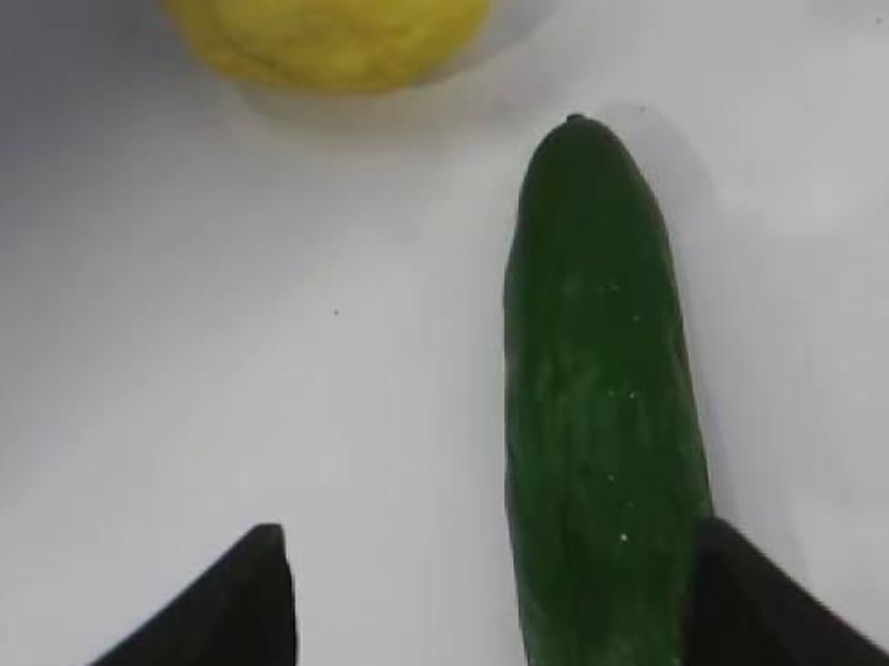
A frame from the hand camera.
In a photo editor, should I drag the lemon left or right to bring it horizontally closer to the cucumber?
right
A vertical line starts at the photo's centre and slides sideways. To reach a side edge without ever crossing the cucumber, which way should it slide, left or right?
left
